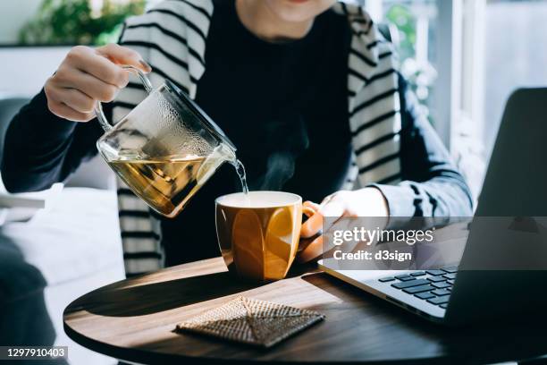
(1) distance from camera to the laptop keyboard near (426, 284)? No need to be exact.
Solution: The laptop keyboard near (426, 284) sits about 91 centimetres away.
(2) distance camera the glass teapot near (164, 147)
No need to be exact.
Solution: The depth is 93 centimetres.
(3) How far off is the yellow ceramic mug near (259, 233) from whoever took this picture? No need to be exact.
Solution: I'd say 94 centimetres.
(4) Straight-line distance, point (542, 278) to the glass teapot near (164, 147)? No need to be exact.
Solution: roughly 41 centimetres
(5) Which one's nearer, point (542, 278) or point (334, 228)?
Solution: It looks like point (542, 278) is nearer.
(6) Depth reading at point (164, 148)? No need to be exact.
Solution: Looks like 93 centimetres.
